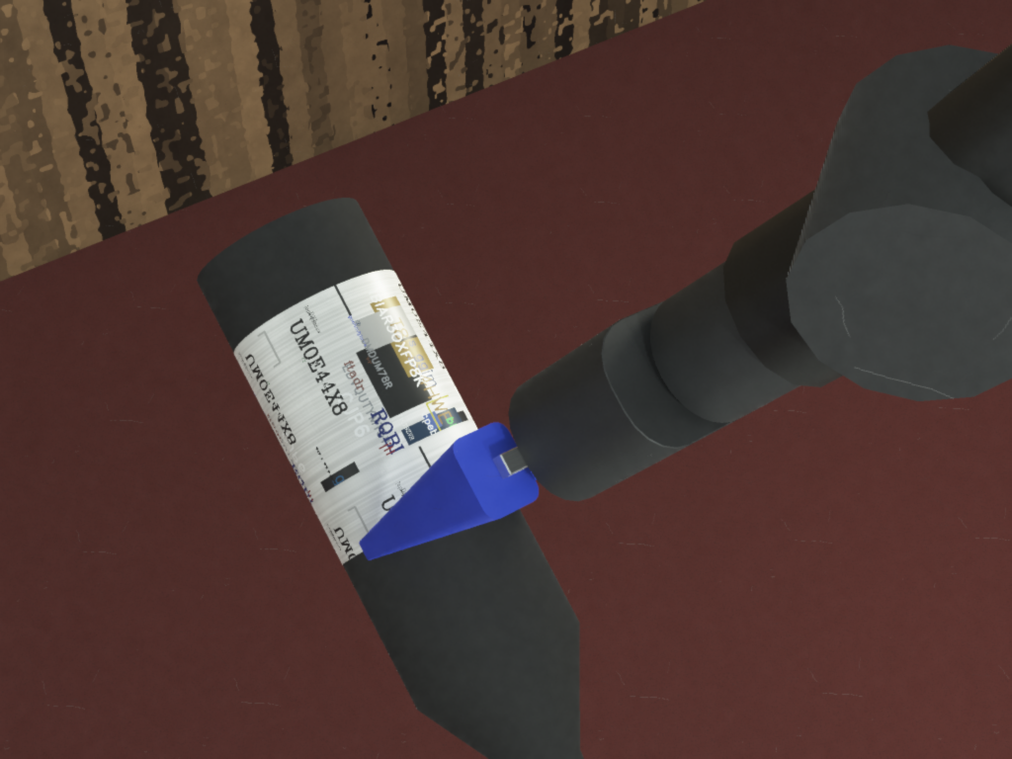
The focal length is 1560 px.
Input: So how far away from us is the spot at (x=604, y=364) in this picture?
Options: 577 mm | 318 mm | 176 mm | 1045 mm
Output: 577 mm
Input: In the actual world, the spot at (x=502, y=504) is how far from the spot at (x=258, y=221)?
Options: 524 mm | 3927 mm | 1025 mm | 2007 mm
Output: 2007 mm
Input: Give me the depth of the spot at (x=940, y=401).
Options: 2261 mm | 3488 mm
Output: 2261 mm
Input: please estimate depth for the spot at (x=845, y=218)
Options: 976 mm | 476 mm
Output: 476 mm
